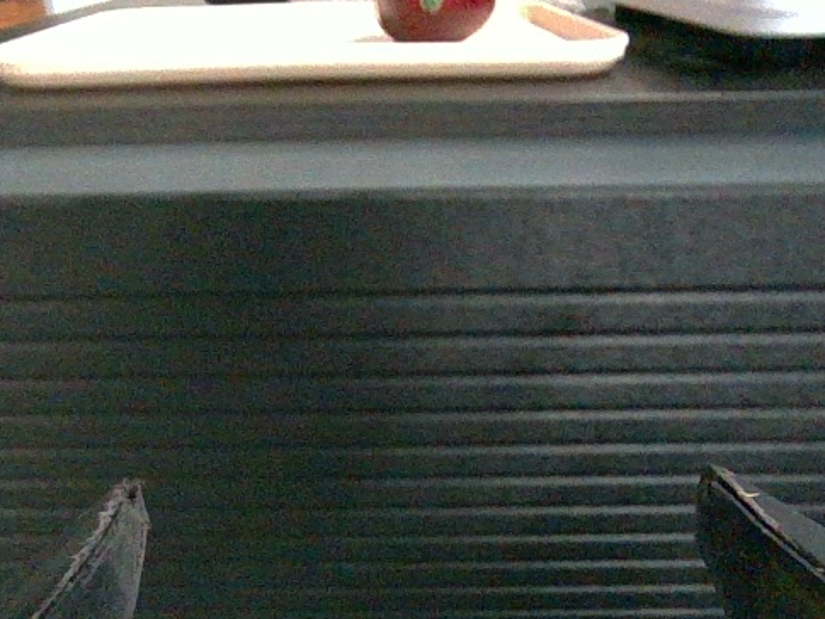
<question>Is the checkout @ 341,391 positioned less than 20 in from the arm's fingertips?</question>
<answer>Yes.</answer>
